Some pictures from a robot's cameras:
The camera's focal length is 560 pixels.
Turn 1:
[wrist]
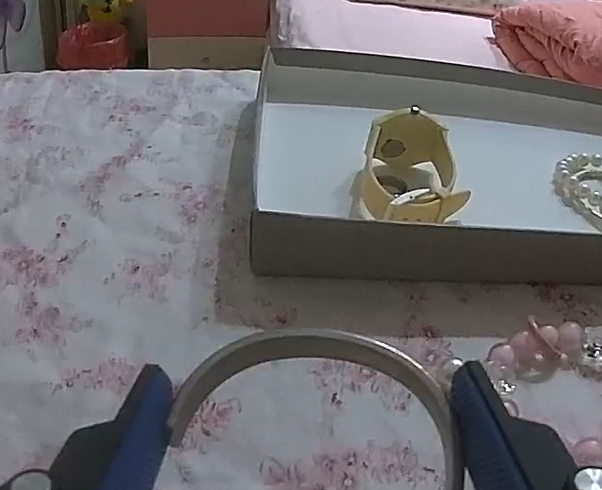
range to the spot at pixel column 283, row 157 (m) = 0.332
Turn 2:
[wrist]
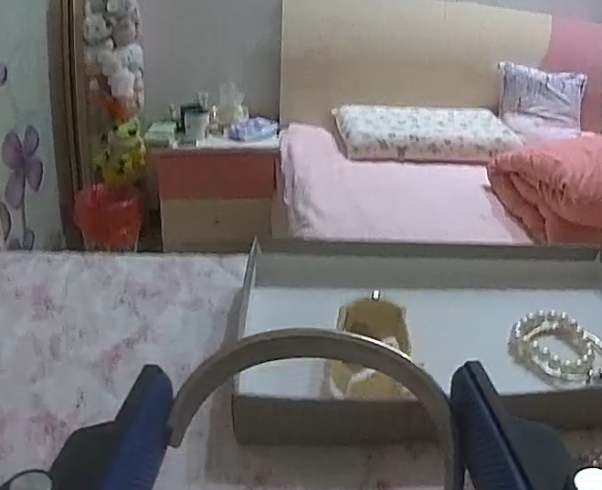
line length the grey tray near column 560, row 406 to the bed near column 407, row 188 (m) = 1.380
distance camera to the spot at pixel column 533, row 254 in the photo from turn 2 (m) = 0.474
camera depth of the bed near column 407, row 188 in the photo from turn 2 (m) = 1.633
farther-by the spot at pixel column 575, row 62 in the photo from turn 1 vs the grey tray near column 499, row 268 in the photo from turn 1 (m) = 0.838
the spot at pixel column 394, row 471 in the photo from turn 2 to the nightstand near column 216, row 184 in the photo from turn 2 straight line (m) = 1.811
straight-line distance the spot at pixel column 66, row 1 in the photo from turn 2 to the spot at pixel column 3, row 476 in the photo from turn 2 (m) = 2.176
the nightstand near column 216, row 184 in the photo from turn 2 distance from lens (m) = 2.020
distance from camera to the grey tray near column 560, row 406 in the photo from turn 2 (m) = 0.287
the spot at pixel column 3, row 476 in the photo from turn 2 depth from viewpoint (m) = 0.250
